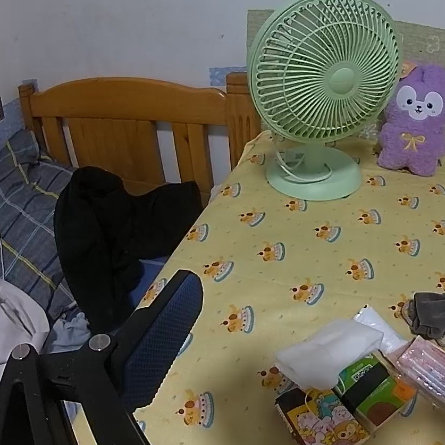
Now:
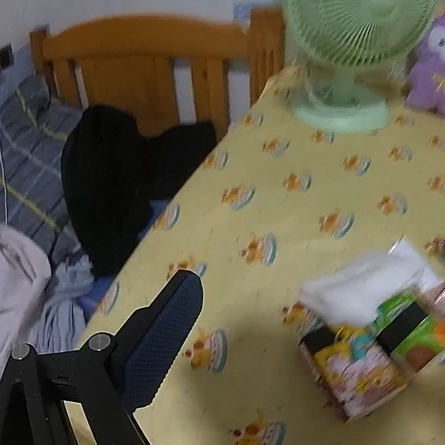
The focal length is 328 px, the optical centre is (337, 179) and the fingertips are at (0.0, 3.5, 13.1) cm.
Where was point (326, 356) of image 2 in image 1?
[298, 414]
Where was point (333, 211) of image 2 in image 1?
[305, 281]
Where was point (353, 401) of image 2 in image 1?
out of view
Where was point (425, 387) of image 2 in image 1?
[389, 437]
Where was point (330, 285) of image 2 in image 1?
[302, 352]
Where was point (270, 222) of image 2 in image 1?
[248, 293]
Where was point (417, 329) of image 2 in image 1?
[378, 389]
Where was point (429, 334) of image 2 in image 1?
[390, 393]
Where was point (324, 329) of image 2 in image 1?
[296, 391]
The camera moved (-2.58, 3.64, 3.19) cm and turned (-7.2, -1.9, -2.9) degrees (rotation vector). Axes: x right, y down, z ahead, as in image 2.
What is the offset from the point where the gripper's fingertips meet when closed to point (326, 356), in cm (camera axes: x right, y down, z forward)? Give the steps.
Same point in image 1: (298, 414)
Lens distortion: too large to triangulate
Depth ≈ 21.0 cm
Right of the camera ≈ -0.7 cm
Down from the camera ≈ 12.6 cm
Offset = (right, down, depth) − fingertips = (-0.7, 12.6, 21.0) − (0.0, 3.5, 13.1) = (-0.7, 9.1, 7.9) cm
Is that point where the fingertips would close? no
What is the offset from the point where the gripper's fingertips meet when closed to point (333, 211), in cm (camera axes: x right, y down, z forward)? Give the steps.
Same point in image 1: (305, 281)
Lens distortion: too large to triangulate
Depth ≈ 36.3 cm
Right of the camera = (x − centre x) × depth ÷ focal length = (333 − 337) × 36.3 ÷ 328 = -0.4 cm
Down from the camera = (y − centre y) × depth ÷ focal length = (211 − 179) × 36.3 ÷ 328 = 3.5 cm
Offset = (right, down, depth) − fingertips = (-0.4, 3.5, 36.3) − (0.0, 3.5, 13.1) = (-0.4, 0.0, 23.2) cm
Is that point where the fingertips would close? no
